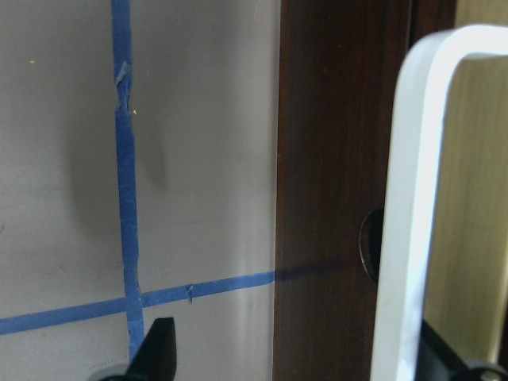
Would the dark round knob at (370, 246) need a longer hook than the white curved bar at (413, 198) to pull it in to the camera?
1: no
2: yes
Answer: 2
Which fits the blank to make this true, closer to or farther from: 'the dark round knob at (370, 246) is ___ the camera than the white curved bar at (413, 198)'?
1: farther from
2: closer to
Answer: 1
